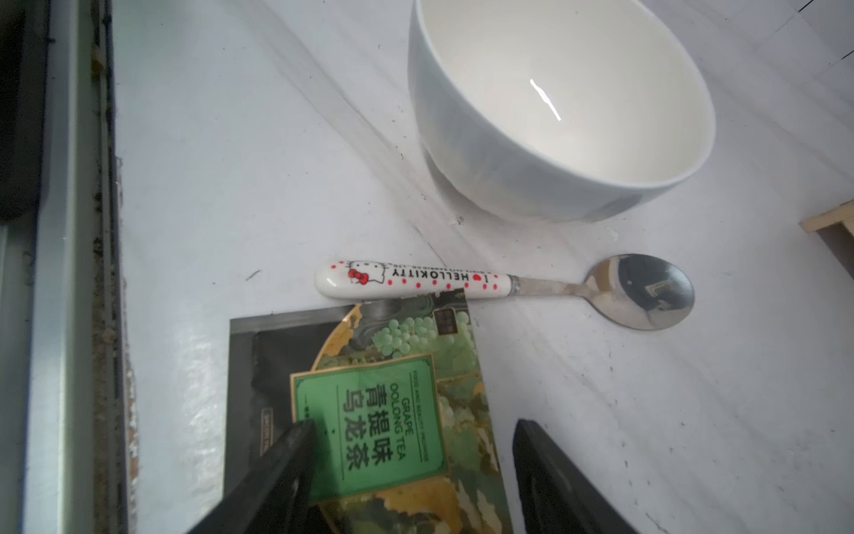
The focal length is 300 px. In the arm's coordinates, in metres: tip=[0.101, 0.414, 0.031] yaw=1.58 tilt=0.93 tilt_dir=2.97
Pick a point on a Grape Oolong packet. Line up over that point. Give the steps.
Grape Oolong packet: pixel (369, 394)
Going straight down, the gripper lands at: (413, 436)
Gap right in the image ≈ -0.016 m
Gap up in the image ≈ 0.011 m
Image right, in the arm's axes = (cos(yaw), sin(yaw)) = (cos(1.58), sin(1.58)) = (-0.009, 1.000)
Image up, in the arm's axes = (-sin(yaw), cos(yaw)) = (-1.000, -0.009)
Move = gap right × image right + gap up × image up = -0.016 × (-0.009, 1.000) + 0.011 × (-1.000, -0.009) = (-0.011, -0.016) m
Goal = tip + move = (0.101, 0.414) + (-0.011, -0.016) = (0.090, 0.398) m
Length of the move = √((-0.011)² + (-0.016)²) = 0.019 m
Already lined up (within 0.02 m)? 0.019 < 0.02, so yes
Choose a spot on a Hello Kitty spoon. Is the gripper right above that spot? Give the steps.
Hello Kitty spoon: pixel (415, 278)
Going straight down, the gripper lands at: (413, 436)
Gap right in the image ≈ -0.001 m
Gap up in the image ≈ 0.052 m
Image right, in the arm's axes = (cos(yaw), sin(yaw)) = (cos(1.58), sin(1.58)) = (-0.009, 1.000)
Image up, in the arm's axes = (-sin(yaw), cos(yaw)) = (-1.000, -0.009)
Move = gap right × image right + gap up × image up = -0.001 × (-0.009, 1.000) + 0.052 × (-1.000, -0.009) = (-0.052, -0.001) m
Goal = tip + move = (0.101, 0.414) + (-0.052, -0.001) = (0.049, 0.413) m
Length of the move = √((-0.052)² + (-0.001)²) = 0.052 m
Lined up (within 0.02 m)? 0.052 ≥ 0.02, so no
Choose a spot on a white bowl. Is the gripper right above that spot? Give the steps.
White bowl: pixel (462, 161)
Going straight down, the gripper lands at: (413, 436)
Gap right in the image ≈ 0.007 m
Gap up in the image ≈ 0.079 m
Image right, in the arm's axes = (cos(yaw), sin(yaw)) = (cos(1.58), sin(1.58)) = (-0.009, 1.000)
Image up, in the arm's axes = (-sin(yaw), cos(yaw)) = (-1.000, -0.009)
Move = gap right × image right + gap up × image up = 0.007 × (-0.009, 1.000) + 0.079 × (-1.000, -0.009) = (-0.079, 0.006) m
Goal = tip + move = (0.101, 0.414) + (-0.079, 0.006) = (0.022, 0.420) m
Length of the move = √((-0.079)² + 0.006²) = 0.079 m
Lined up (within 0.02 m)? 0.079 ≥ 0.02, so no
